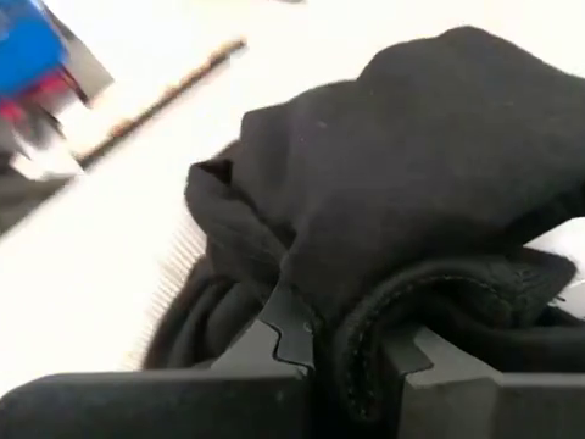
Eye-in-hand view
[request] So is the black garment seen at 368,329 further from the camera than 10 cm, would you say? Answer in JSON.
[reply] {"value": false}
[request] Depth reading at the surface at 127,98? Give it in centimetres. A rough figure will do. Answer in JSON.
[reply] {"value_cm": 58}
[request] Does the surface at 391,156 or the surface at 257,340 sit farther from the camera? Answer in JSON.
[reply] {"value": "surface at 391,156"}
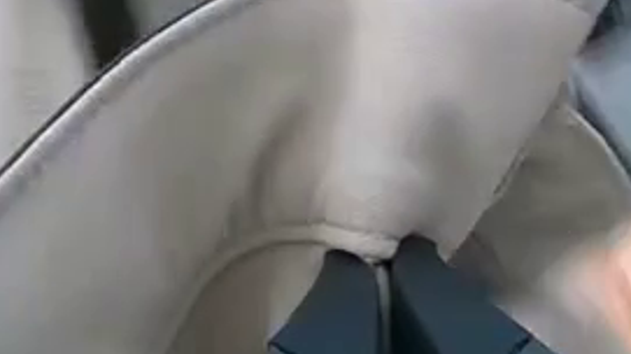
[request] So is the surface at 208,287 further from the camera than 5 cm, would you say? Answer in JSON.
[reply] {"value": true}
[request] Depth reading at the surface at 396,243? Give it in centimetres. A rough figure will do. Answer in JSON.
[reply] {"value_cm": 11}
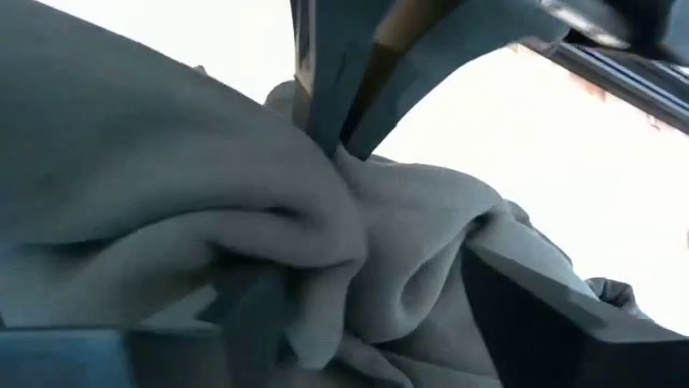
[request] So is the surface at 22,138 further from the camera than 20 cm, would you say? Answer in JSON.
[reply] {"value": false}
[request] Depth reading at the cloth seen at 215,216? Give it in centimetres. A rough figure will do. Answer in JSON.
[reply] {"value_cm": 9}
